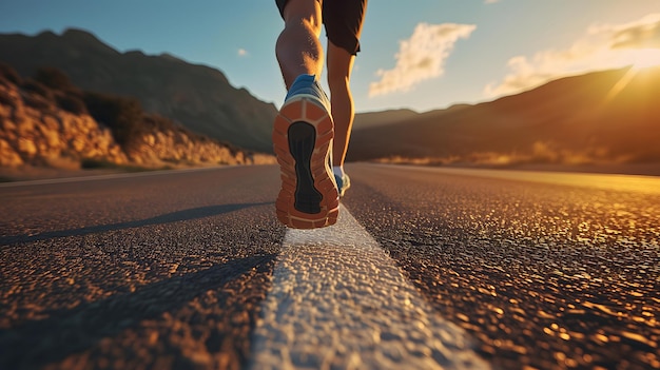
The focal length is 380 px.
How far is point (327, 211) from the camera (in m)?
0.74
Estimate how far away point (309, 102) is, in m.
0.70
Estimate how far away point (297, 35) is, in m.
0.76
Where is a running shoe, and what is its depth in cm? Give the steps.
Position in the image: (306, 157)
Endpoints: (303, 75), (308, 228)
Apparent size = √((308 - 303)² + (228 - 75)²) = 153 px
Real size ≈ 29.0 cm
Depth = focal length · real size / apparent size = 380 · 29.0 / 153 = 72.0 cm
